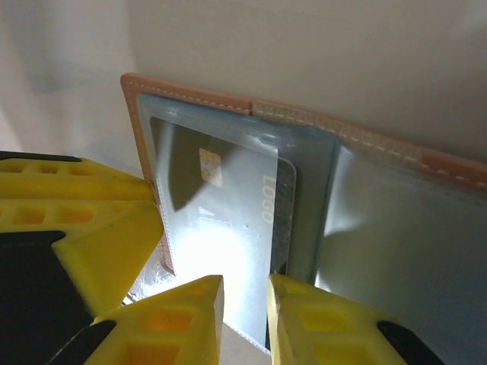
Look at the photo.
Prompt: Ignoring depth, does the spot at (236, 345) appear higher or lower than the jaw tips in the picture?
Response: lower

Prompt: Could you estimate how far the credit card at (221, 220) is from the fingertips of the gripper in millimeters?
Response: 25

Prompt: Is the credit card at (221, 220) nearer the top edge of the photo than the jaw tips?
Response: yes

